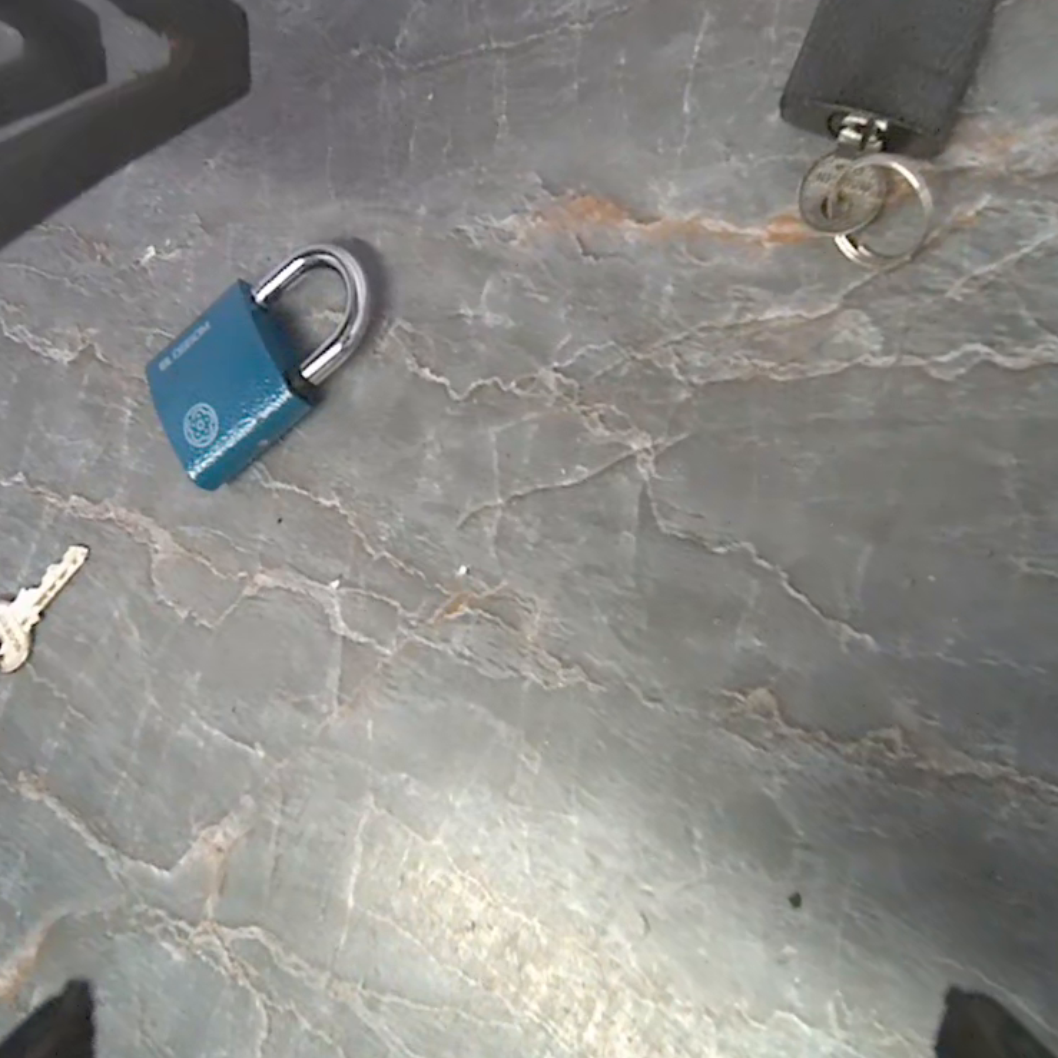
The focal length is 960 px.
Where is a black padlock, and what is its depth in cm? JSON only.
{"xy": [895, 39], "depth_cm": 18.3}
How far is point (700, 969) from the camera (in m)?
0.183
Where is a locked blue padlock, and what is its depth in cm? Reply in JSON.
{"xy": [228, 384], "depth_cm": 23.5}
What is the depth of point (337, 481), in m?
0.235
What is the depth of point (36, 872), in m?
0.253
